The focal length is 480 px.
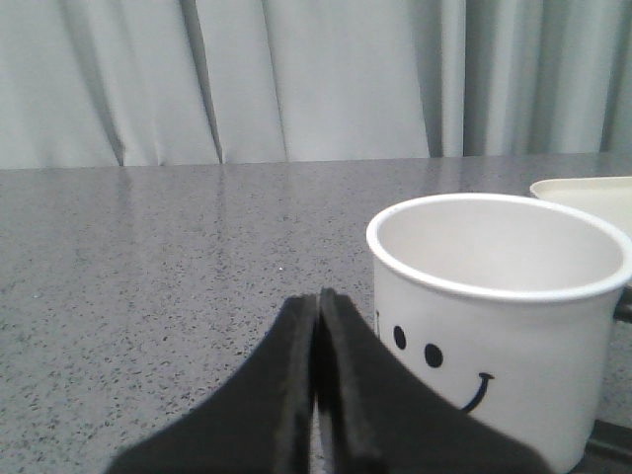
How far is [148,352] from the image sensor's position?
267 millimetres

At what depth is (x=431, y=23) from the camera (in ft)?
1.933

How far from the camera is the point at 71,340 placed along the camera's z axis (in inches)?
11.09

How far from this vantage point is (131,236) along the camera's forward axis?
0.425 m

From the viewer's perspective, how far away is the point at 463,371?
0.515ft

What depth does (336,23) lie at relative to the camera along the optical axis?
0.580 metres

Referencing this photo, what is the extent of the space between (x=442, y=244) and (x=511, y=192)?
297mm

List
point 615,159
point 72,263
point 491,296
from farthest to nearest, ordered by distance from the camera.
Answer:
point 615,159
point 72,263
point 491,296

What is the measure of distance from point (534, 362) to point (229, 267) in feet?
0.817

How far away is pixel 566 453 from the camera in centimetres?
17.0

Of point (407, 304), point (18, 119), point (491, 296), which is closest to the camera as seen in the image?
point (491, 296)

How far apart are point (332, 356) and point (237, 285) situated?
0.247 m

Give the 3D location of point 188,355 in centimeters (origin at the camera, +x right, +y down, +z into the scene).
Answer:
(-7.0, 7.6, 26.3)

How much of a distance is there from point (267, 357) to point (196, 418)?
0.021 metres

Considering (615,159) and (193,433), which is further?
(615,159)

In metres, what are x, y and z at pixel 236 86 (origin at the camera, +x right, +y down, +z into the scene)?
(-0.099, -0.159, 0.600)

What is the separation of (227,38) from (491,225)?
451mm

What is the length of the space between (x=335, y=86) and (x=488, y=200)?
0.420 meters

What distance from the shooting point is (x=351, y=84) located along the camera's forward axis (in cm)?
60.4

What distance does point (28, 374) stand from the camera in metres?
0.254

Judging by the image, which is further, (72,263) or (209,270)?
(72,263)

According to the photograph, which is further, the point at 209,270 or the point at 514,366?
the point at 209,270

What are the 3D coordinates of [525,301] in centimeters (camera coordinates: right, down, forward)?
(6.0, 2.5, 13.9)
